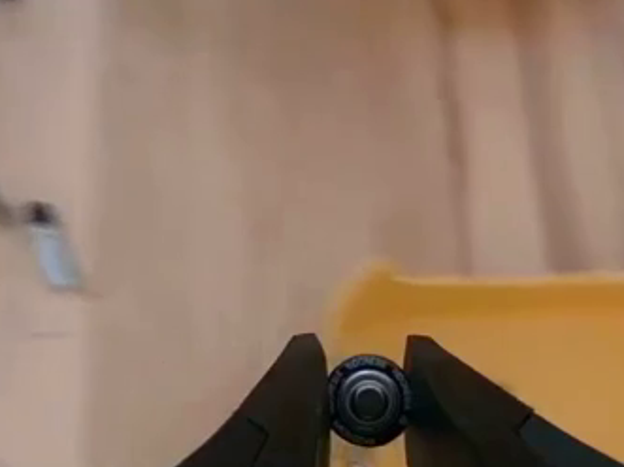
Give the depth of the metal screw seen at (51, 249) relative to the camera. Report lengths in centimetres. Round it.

28

